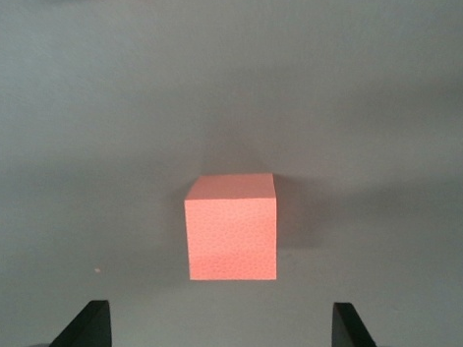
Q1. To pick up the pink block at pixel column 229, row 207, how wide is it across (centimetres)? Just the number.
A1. 5.8

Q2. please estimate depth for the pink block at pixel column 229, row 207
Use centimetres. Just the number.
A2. 24.2

